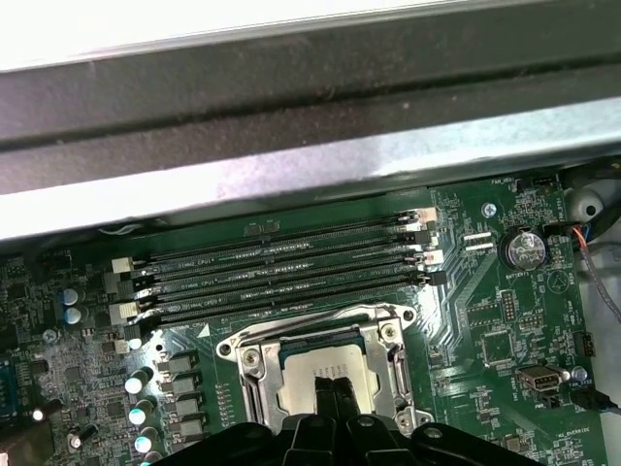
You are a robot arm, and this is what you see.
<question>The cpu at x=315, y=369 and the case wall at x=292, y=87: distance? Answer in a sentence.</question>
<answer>It comes to 16.5 cm.</answer>
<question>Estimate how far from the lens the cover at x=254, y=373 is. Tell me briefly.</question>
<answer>18.9 cm or so.</answer>
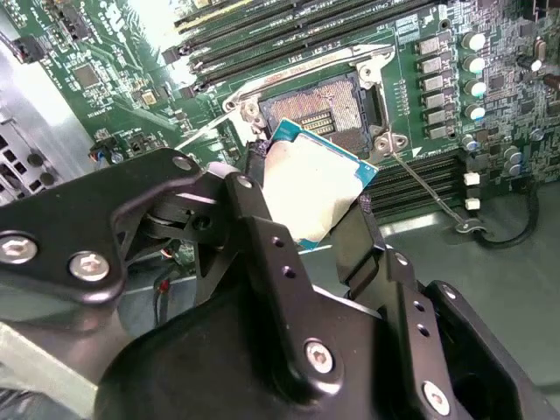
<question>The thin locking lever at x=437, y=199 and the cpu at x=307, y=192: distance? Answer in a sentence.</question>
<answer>It comes to 13.8 cm.</answer>
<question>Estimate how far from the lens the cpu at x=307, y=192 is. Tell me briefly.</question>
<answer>14.8 cm or so.</answer>
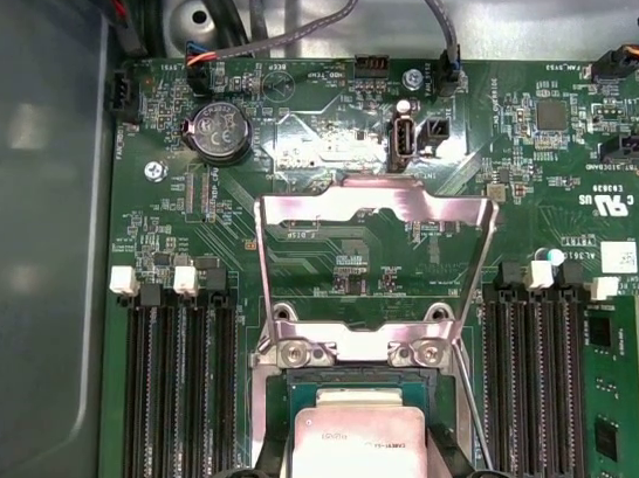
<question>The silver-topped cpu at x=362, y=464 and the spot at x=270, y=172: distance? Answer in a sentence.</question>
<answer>It comes to 10.3 cm.</answer>
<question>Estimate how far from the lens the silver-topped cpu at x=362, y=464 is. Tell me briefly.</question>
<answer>14.1 cm or so.</answer>
